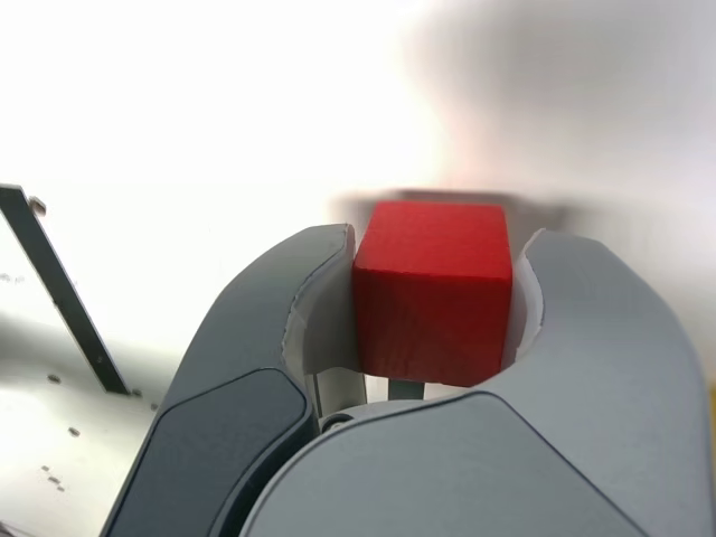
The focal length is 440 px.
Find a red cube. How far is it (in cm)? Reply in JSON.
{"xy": [434, 286], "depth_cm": 10.5}
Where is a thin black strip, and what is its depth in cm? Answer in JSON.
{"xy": [62, 295], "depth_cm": 23.9}
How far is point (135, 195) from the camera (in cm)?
18.6
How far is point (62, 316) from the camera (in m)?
0.250
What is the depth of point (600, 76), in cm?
12.3
